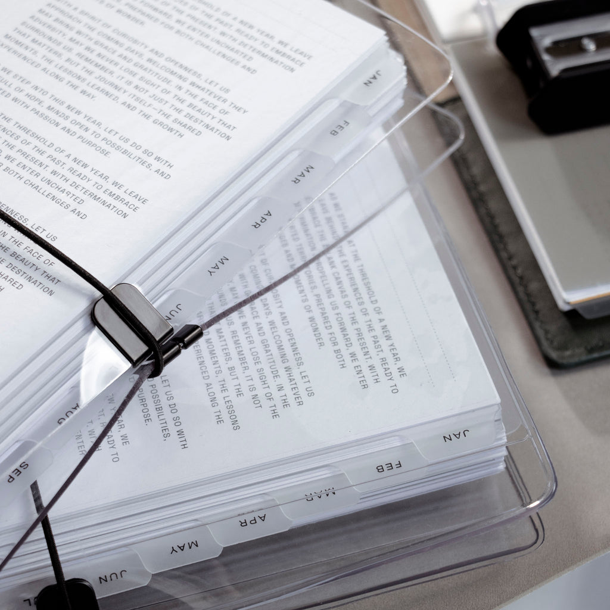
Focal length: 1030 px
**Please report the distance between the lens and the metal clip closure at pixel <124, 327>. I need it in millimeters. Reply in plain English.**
The z-distance from the camera to the metal clip closure at pixel <124, 327> is 211 millimetres.

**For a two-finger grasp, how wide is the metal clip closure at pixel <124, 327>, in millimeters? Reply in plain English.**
Measured across, the metal clip closure at pixel <124, 327> comes to 15 millimetres.

